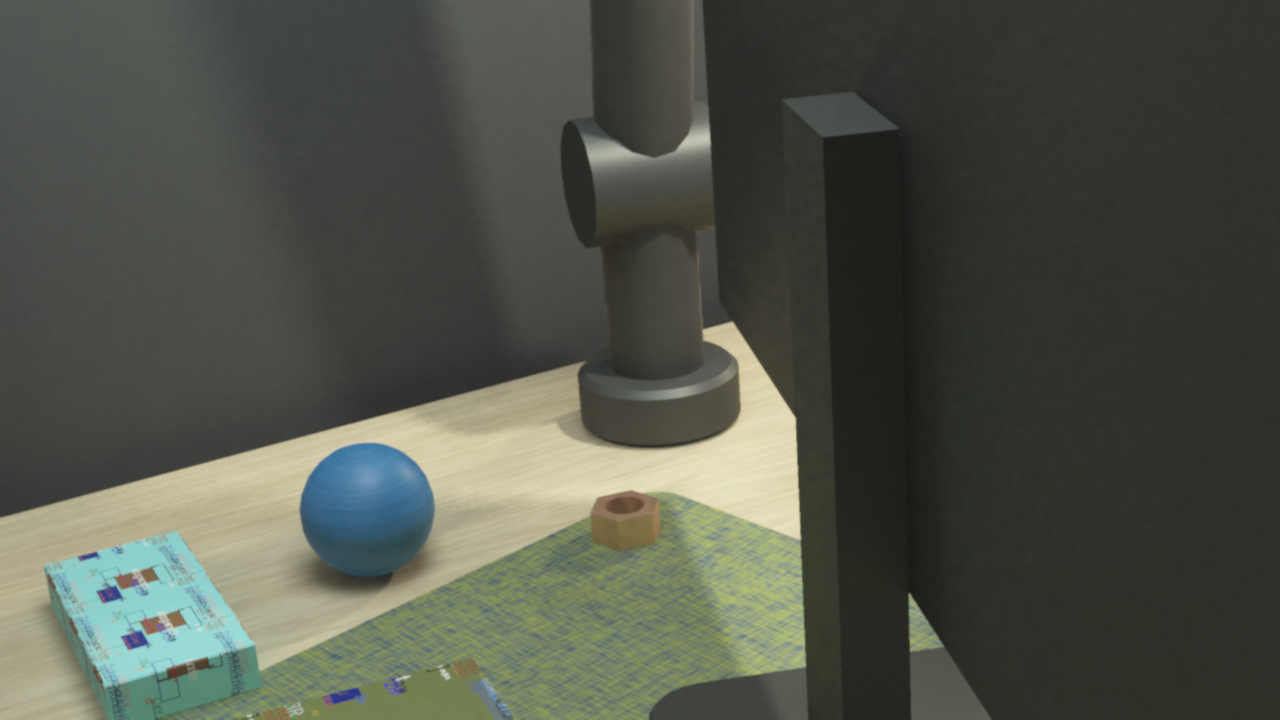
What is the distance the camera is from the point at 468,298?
1200 millimetres

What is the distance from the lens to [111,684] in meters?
0.826

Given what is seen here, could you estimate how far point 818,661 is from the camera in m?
0.707

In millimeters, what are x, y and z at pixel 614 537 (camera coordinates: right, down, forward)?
(-13, 89, 962)

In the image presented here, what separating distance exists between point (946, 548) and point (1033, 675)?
0.079m

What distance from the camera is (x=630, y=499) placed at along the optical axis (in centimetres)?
98.3

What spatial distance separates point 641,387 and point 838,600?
0.425m

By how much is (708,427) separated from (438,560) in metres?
0.192

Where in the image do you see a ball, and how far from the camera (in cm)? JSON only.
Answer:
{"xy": [367, 509], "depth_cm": 91.9}

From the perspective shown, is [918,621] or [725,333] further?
[725,333]

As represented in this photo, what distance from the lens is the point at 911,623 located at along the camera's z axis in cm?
87.5

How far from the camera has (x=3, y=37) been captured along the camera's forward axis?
101.5 cm

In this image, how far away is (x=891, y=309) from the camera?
2.052ft

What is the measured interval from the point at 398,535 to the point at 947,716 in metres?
0.289

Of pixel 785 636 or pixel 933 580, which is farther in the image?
pixel 785 636

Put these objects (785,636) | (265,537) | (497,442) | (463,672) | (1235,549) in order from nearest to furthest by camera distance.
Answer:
1. (1235,549)
2. (463,672)
3. (785,636)
4. (265,537)
5. (497,442)

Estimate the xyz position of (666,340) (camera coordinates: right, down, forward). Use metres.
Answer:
(0.015, -0.011, 1.076)

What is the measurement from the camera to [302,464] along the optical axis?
1.094 m
